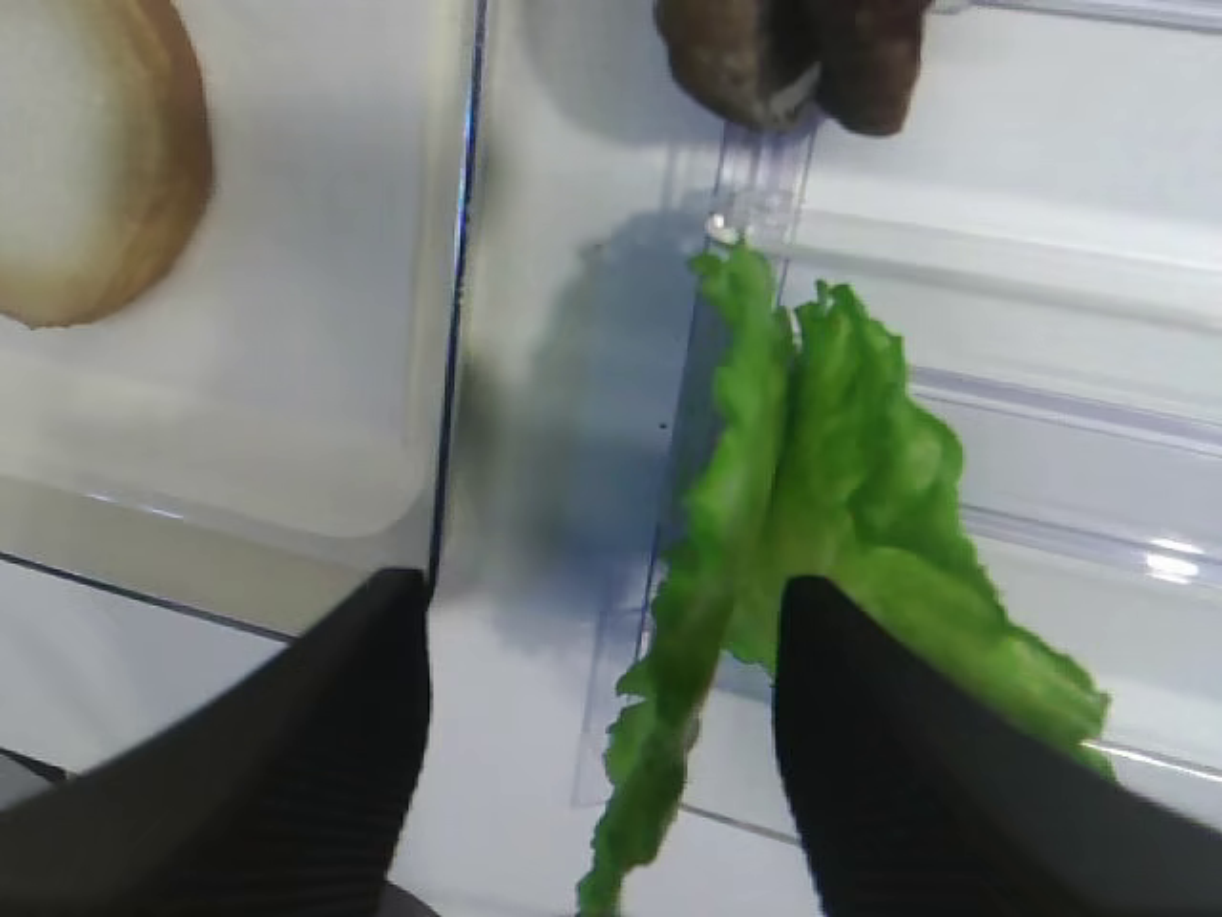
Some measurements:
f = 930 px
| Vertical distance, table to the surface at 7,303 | 20 millimetres |
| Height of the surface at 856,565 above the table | 75 millimetres |
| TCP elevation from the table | 101 millimetres |
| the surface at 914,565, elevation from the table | 87 millimetres |
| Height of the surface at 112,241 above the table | 20 millimetres |
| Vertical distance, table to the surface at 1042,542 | 0 millimetres |
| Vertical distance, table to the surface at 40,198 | 20 millimetres |
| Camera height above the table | 206 millimetres |
